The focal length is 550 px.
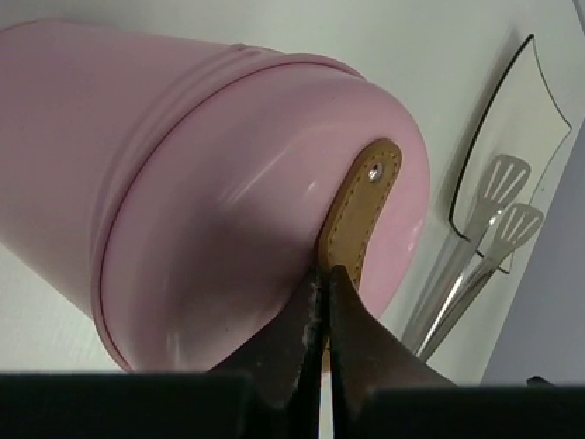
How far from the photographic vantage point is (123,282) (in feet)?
0.444

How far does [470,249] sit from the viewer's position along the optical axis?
0.578 metres

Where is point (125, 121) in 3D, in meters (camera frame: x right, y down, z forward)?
(-0.044, -0.026, 0.148)

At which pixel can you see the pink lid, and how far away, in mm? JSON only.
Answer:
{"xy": [238, 242], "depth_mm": 134}

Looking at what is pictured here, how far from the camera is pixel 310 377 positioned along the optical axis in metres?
0.075

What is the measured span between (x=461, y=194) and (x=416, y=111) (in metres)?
0.127

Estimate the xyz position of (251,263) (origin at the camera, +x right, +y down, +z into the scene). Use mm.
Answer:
(-10, 11, 138)

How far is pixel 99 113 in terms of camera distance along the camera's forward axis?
0.159 metres

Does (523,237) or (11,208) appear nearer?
(11,208)

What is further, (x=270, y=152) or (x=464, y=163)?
(x=464, y=163)

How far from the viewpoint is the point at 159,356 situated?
5.33 inches

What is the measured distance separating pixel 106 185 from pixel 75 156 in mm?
23

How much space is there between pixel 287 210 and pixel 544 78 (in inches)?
24.56

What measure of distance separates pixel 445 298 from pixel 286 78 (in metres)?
0.488

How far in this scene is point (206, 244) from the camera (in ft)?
0.426

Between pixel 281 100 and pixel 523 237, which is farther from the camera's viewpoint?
pixel 523 237

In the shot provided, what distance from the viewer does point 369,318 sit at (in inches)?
4.01

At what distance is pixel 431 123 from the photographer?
0.493m
